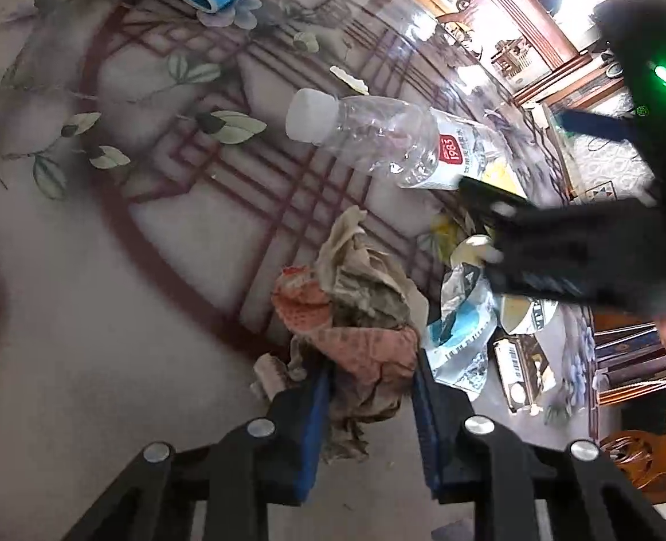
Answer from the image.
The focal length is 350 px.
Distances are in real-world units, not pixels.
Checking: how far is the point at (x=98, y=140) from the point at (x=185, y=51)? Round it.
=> 4 in
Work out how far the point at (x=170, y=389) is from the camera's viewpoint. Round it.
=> 5 in
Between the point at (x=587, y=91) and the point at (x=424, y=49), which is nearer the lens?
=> the point at (x=424, y=49)
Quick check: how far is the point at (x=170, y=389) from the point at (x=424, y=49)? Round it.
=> 19 in
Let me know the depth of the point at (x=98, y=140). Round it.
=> 5 in
